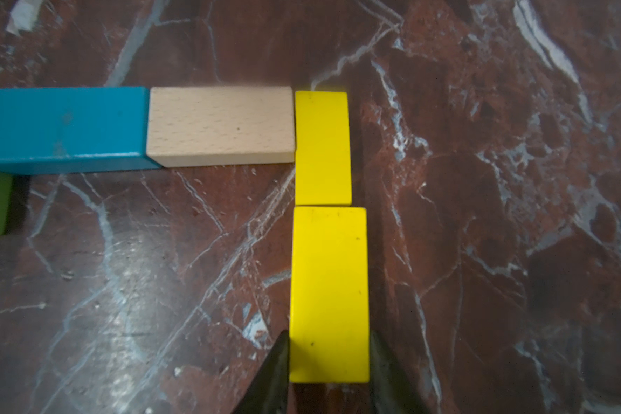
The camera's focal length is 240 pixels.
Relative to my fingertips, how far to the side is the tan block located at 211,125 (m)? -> About 0.05 m left.
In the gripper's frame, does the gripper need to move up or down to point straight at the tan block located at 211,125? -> In the gripper's own frame, the vertical direction toward the tan block located at 211,125 is up.
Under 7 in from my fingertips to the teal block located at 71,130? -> yes
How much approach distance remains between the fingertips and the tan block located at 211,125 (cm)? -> 4 cm more.
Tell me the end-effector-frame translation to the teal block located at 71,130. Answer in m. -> It's 0.10 m left, 0.07 m up and 0.03 m forward.
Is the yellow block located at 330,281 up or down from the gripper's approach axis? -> It's up in the gripper's frame.
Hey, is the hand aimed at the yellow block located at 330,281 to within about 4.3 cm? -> yes
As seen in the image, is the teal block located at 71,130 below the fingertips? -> No.
